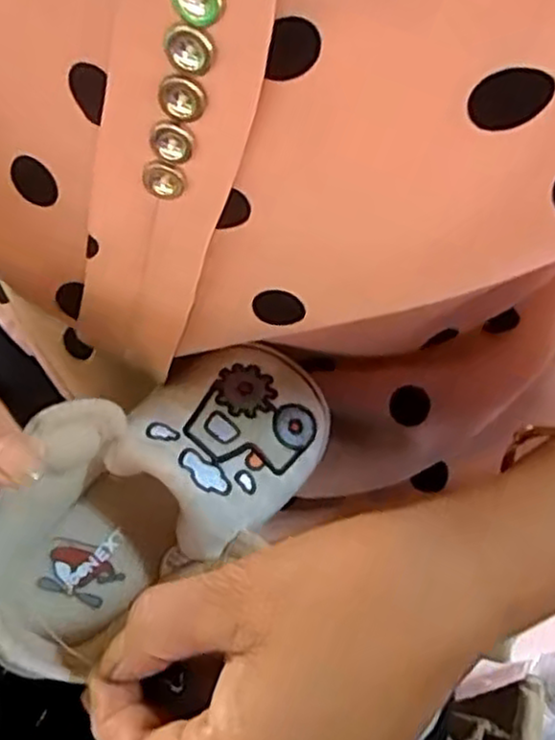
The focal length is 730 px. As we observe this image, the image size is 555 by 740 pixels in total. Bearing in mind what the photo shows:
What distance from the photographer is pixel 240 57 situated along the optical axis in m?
0.172

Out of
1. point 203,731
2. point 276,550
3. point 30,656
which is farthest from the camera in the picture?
point 30,656

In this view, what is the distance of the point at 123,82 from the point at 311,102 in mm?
47

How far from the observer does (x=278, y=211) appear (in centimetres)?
21.1

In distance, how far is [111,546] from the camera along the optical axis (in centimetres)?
27.5

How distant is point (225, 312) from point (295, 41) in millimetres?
98

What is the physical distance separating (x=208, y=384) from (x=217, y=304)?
4.1 cm

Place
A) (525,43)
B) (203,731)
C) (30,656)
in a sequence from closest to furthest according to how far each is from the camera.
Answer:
1. (525,43)
2. (203,731)
3. (30,656)

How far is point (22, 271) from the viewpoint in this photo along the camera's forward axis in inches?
10.40

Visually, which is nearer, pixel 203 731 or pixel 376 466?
pixel 203 731

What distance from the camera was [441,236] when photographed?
7.97 inches

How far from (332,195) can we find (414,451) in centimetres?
14.4

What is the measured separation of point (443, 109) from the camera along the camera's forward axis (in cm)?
17.8

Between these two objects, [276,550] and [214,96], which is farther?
[276,550]

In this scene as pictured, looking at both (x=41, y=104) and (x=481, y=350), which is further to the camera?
(x=481, y=350)

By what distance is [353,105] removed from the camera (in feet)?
0.602

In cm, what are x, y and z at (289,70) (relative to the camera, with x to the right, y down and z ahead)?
(0.2, -7.2, 18.1)

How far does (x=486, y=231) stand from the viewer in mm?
200

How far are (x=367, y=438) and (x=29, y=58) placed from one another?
0.195 meters

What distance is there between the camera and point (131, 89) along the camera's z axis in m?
0.185

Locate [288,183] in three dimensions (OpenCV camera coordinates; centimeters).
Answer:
(0.2, -5.1, 20.3)

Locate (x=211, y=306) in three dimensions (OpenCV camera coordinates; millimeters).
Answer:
(-23, -22, 250)

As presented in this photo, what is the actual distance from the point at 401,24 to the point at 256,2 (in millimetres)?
33
